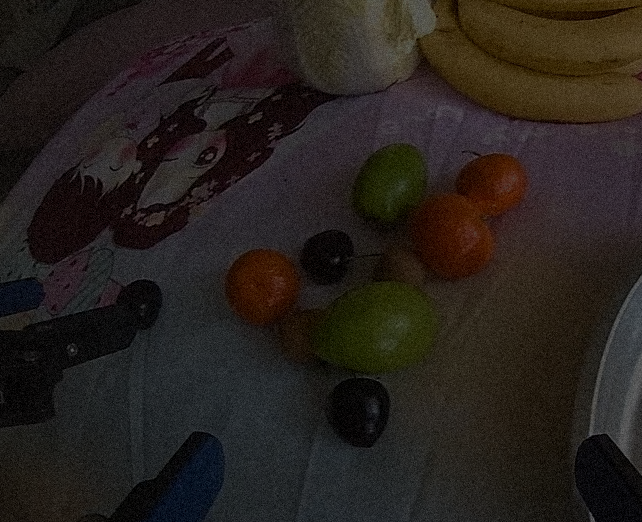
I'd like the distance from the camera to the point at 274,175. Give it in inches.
Around 11in.
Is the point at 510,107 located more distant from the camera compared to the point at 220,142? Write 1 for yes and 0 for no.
0
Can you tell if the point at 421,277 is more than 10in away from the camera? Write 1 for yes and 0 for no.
0
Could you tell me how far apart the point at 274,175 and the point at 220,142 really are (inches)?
It's about 3in.
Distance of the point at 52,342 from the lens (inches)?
Its depth is about 5in.
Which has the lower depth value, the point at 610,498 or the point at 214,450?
The nearer one is the point at 610,498.
